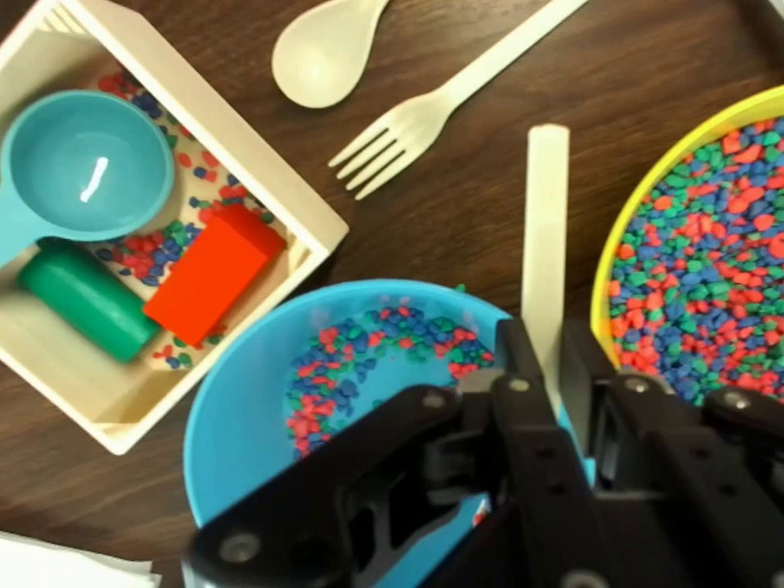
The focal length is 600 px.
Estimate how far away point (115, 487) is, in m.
0.332
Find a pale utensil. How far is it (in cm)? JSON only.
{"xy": [320, 54], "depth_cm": 26.5}
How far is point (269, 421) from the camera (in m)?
0.302
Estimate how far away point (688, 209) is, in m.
0.261
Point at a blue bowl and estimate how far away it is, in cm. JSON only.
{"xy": [237, 443], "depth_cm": 27.8}
